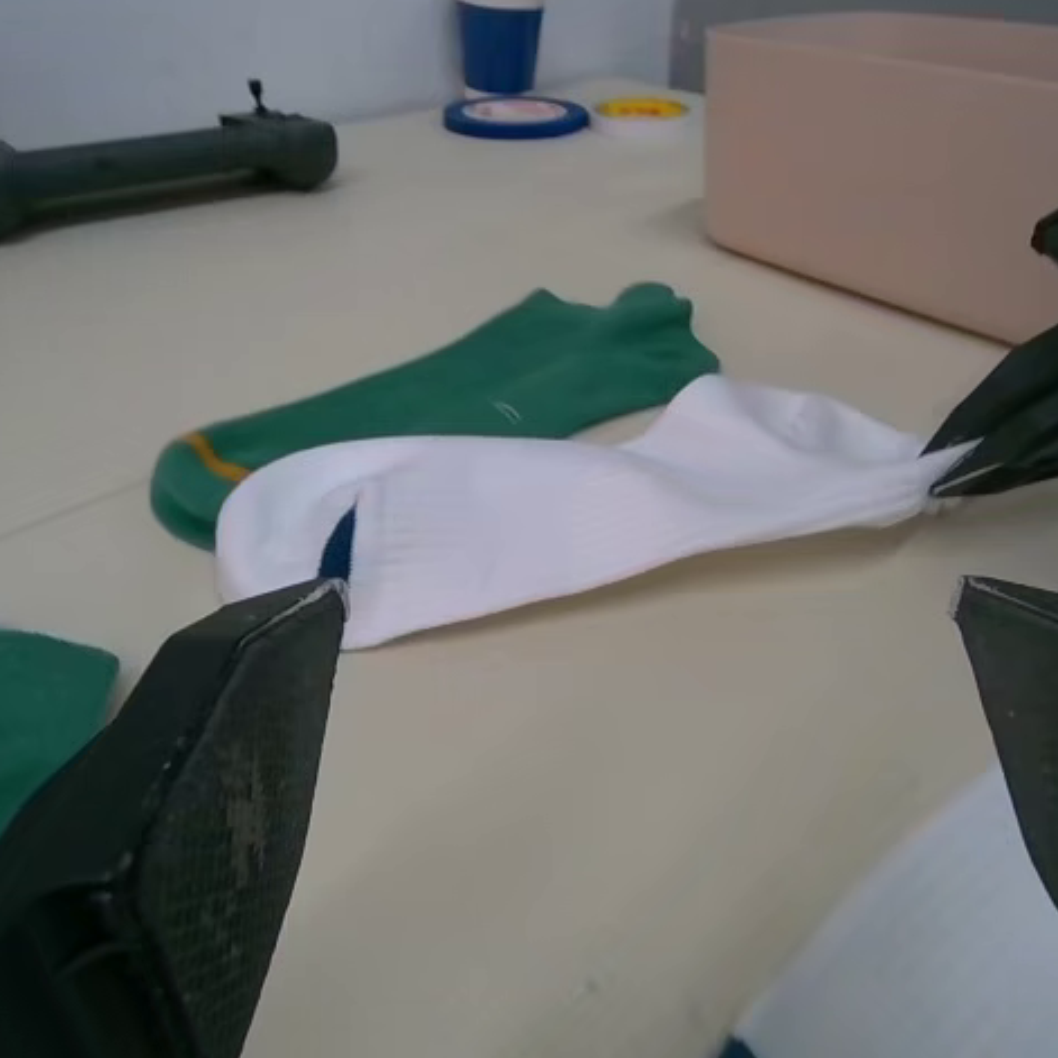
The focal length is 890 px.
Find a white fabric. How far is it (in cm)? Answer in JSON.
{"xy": [475, 526], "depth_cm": 24.6}
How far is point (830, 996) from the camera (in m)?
0.150
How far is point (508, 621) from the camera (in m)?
0.231
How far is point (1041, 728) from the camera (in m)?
0.084
